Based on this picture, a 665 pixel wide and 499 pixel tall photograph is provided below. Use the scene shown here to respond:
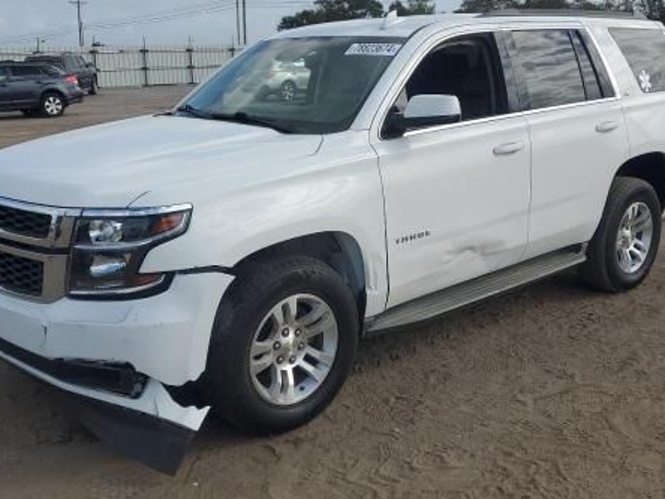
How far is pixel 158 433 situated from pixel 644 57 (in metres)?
4.53

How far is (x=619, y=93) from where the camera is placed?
568 cm

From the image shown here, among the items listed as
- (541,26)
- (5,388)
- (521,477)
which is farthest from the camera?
(541,26)

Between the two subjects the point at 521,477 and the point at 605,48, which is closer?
the point at 521,477

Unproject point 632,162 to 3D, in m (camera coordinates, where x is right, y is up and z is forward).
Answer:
(2.18, 0.63, 5.98)

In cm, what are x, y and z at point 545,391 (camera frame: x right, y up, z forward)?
(115, -77, 447)

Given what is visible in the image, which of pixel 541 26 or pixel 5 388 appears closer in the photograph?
pixel 5 388

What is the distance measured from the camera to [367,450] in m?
3.85

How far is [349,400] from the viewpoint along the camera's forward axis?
4373mm

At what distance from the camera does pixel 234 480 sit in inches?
142

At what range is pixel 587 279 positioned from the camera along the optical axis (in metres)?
5.96

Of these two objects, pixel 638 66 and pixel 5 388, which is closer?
pixel 5 388

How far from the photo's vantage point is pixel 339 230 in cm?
392

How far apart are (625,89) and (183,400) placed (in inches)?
153

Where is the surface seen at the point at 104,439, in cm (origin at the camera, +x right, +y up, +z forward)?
(-102, -85, 365)

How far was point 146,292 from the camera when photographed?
3.38m

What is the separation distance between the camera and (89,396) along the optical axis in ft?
11.7

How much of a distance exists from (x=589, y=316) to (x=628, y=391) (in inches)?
48.2

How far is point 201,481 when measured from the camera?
3584 millimetres

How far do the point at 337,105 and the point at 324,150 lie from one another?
486 millimetres

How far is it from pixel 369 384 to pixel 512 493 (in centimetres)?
126

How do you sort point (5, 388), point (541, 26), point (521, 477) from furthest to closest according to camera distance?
point (541, 26)
point (5, 388)
point (521, 477)

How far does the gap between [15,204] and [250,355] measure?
124 cm
